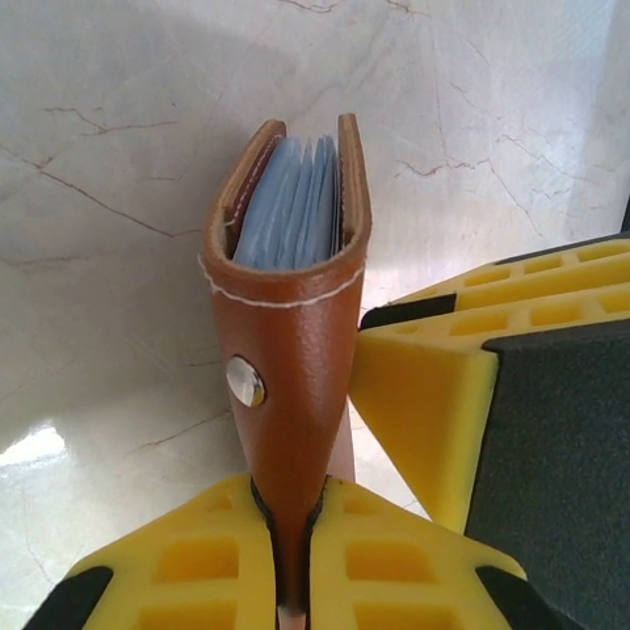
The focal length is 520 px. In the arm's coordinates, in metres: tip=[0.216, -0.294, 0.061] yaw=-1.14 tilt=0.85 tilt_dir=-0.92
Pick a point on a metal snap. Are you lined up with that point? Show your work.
Metal snap: pixel (244, 382)
Spot straight below the gripper: (152, 432)
Offset right in the image ~ -0.020 m (measured in the arm's xy plane; from this camera angle, the point appears right of the landing spot)
Offset up in the image ~ 0.036 m
Image right, in the arm's axes = (cos(yaw), sin(yaw)) = (cos(-1.14), sin(-1.14)) = (0.418, -0.909)
Image up, in the arm's axes = (-sin(yaw), cos(yaw)) = (0.909, 0.418)
Move = offset right * image right + offset up * image up = -0.020 * (0.418, -0.909) + 0.036 * (0.909, 0.418) = (0.024, 0.033) m
Target = tip + move = (0.216, -0.294) + (0.024, 0.033) = (0.240, -0.261) m
Length of the move = sqrt(0.024**2 + 0.033**2) = 0.041 m
Lined up (within 0.02 m)? 0.041 >= 0.02, so no
